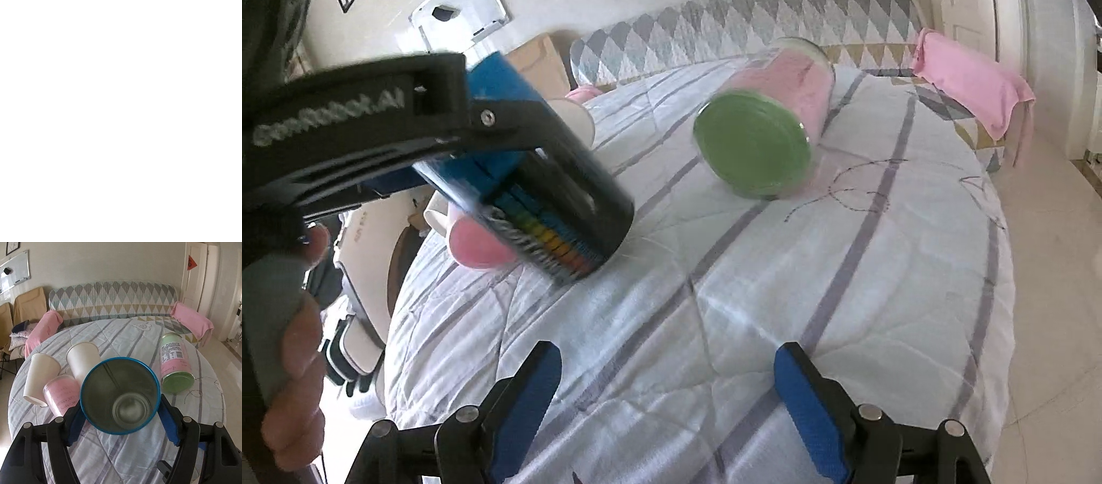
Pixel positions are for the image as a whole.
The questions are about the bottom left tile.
The green-lidded jar at x=176, y=369 is farther from the camera than the pink-filled jar at x=61, y=392 by 2.8 cm.
Out of the striped quilt at x=125, y=338 and the sofa at x=113, y=297, the one further from the camera is the sofa.
From the viewpoint of this photo, the spot at x=147, y=327 is 40.4 cm away.
Depth comparison of the spot at x=218, y=322 and the spot at x=137, y=275: the farther is the spot at x=218, y=322.
